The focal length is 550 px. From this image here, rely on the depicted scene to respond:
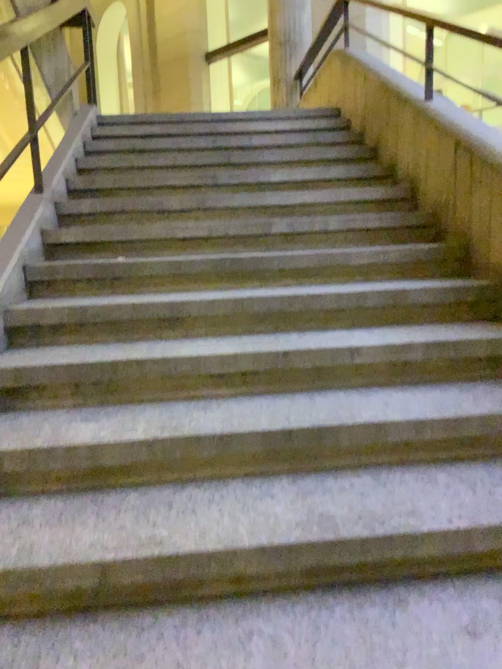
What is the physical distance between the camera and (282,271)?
2502 mm

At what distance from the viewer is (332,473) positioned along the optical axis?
1.54 meters

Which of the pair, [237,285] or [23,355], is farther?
[237,285]

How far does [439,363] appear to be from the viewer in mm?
1958

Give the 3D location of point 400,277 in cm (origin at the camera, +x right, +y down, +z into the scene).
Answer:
(65, -22, 238)

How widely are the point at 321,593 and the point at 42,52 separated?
12.3 ft

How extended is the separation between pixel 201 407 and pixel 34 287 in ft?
3.74

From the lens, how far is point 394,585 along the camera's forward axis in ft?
4.22

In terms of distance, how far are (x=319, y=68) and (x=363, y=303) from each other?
346cm

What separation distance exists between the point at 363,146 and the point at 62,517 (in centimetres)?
324

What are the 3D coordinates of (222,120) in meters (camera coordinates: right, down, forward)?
(-0.22, -1.63, 4.36)

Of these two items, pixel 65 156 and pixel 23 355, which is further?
pixel 65 156

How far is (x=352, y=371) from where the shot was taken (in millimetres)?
1939

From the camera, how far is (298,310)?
2168 millimetres

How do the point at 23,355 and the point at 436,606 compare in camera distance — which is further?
the point at 23,355

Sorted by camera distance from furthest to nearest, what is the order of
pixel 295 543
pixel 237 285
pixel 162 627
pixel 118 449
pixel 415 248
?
pixel 415 248
pixel 237 285
pixel 118 449
pixel 295 543
pixel 162 627

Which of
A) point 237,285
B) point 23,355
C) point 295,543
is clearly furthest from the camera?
point 237,285

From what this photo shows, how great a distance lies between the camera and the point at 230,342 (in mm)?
1980

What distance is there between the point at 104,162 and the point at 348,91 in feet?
6.72

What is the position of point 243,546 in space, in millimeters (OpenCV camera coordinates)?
(-15, 502, 1270)

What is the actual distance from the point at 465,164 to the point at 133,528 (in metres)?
2.11

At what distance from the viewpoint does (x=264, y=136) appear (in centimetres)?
401

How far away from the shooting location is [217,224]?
277 centimetres
